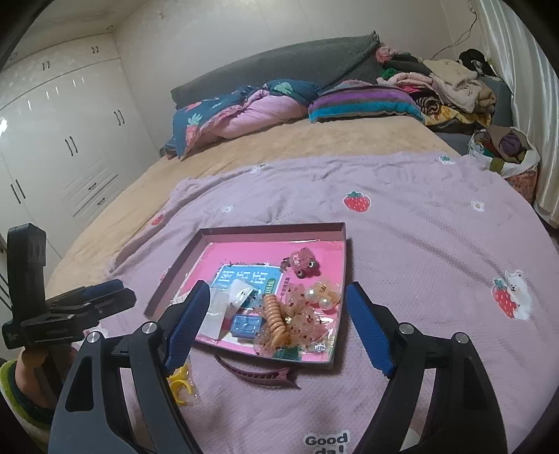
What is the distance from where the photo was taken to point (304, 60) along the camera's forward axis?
144.0cm

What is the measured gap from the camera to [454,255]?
0.246 m

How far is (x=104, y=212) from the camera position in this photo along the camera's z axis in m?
1.057

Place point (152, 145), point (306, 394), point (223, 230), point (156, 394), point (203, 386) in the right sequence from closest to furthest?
point (156, 394) → point (306, 394) → point (203, 386) → point (223, 230) → point (152, 145)

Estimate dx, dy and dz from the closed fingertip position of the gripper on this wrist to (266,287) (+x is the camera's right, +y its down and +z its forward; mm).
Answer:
(-18, 53, 191)

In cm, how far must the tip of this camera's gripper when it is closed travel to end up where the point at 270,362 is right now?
16.0

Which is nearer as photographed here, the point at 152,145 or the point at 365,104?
the point at 365,104

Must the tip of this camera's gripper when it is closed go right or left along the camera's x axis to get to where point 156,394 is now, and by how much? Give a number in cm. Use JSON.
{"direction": "left", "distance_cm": 3.8}

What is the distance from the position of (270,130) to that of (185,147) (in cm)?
56.9

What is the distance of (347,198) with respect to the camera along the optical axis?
1.436ft

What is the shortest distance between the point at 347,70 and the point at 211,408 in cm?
212.0

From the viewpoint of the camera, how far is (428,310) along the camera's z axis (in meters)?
0.210

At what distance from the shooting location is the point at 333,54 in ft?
4.427

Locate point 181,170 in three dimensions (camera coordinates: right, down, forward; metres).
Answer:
(-0.536, -0.328, 1.077)

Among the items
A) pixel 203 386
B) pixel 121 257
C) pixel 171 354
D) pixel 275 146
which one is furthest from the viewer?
pixel 275 146

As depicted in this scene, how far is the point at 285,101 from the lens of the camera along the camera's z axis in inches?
43.32

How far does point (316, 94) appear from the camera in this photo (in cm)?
109.7

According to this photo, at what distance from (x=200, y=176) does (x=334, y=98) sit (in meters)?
0.787

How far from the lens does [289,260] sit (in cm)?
32.8

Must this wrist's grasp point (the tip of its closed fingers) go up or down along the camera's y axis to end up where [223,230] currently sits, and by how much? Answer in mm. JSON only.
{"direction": "up", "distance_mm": 34}

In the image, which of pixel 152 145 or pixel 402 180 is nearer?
pixel 402 180

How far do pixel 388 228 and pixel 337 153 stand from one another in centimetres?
40.8

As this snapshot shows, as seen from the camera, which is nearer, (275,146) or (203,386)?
(203,386)

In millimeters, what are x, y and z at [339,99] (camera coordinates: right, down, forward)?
(324, -677, 937)

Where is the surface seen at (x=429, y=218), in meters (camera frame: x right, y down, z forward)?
(0.277, -0.021, 0.320)

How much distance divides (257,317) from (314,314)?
0.250ft

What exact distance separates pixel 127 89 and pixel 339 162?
3.004 meters
